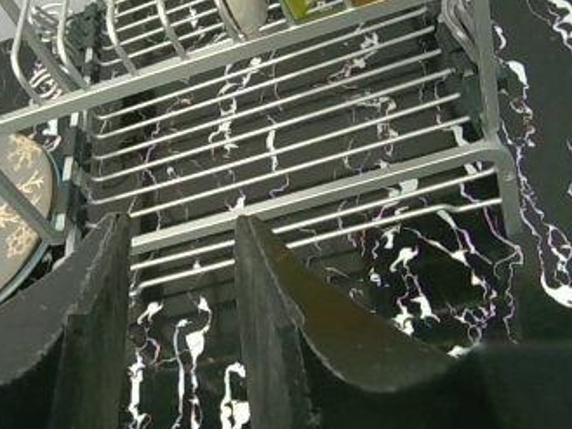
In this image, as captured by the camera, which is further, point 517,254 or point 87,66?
point 87,66

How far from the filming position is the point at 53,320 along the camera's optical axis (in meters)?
0.086

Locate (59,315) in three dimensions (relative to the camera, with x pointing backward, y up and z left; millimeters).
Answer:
(-88, -13, 30)

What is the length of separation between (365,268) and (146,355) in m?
0.169

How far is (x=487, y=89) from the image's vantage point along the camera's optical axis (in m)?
0.387

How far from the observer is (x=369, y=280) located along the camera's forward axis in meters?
0.484

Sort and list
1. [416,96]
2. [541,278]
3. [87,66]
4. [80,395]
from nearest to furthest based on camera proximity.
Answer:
1. [80,395]
2. [541,278]
3. [416,96]
4. [87,66]

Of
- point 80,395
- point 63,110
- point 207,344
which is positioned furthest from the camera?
point 207,344

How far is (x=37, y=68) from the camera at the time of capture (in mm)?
732

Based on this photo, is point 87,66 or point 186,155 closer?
point 186,155

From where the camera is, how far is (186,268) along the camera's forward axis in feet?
1.740

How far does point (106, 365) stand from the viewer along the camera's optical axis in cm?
10.8

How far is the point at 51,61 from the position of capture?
1.697 feet

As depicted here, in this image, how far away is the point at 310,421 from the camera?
6.6 centimetres

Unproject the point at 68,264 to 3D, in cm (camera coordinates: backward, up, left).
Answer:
(-10.9, -0.8, 3.6)

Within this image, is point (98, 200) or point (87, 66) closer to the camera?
point (98, 200)

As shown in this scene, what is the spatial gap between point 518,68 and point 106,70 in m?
0.387

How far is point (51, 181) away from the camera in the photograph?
0.580 meters

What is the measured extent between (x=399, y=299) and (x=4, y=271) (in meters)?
0.318

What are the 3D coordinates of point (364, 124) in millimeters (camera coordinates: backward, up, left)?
(-555, 73, -61)

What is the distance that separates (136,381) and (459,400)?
1.567 feet

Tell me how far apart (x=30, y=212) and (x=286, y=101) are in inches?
9.91
